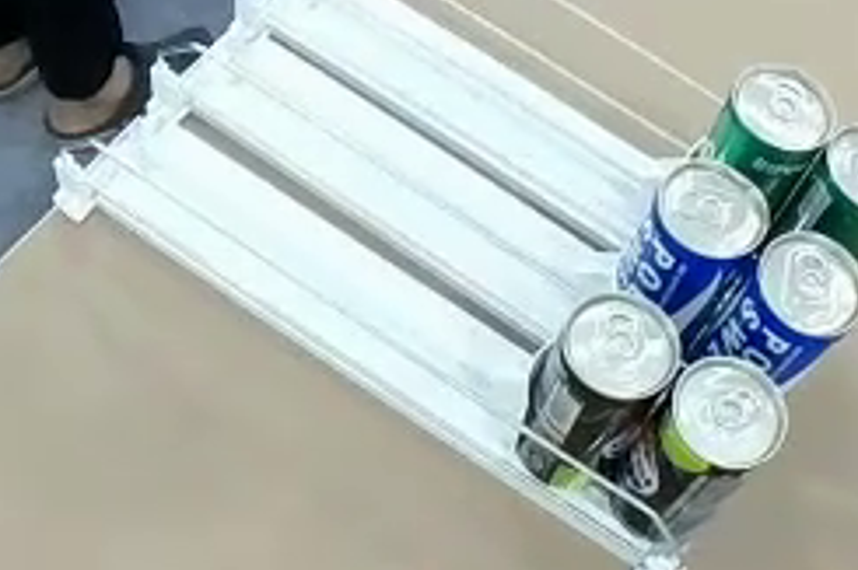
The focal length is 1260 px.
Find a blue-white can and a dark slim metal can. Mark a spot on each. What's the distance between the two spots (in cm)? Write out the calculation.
Blue-white can: pixel (709, 218), depth ≈ 54.8 cm
Dark slim metal can: pixel (723, 421), depth ≈ 52.7 cm
Offset in the image plane ≈ 8.8 cm
Depth offset = 54.8 - 52.7 = 2.1 cm
Total distance = √(offset in the image plane² + depth offset²) = √(8.8² + 2.1²) = 9.0 cm
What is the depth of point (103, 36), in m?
1.524
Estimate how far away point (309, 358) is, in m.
0.644
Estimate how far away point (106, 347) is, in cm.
62.7
